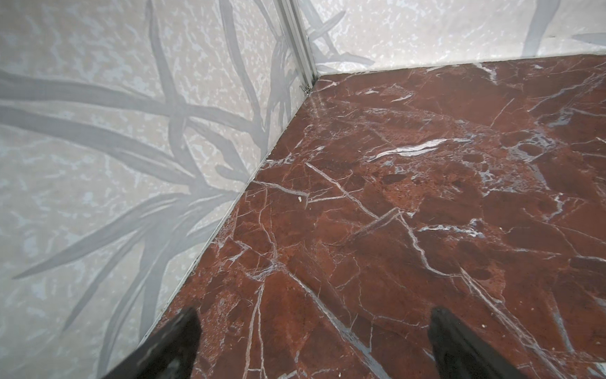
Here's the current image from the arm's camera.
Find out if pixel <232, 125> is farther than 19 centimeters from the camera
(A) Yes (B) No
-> A
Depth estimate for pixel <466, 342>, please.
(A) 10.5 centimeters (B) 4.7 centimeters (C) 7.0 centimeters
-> C
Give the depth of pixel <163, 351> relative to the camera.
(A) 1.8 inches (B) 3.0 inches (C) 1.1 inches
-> B
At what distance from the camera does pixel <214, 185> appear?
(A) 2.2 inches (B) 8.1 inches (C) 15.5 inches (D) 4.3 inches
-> C
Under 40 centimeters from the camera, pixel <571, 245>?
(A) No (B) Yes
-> B
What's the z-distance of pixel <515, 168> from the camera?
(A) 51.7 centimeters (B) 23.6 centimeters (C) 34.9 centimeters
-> B
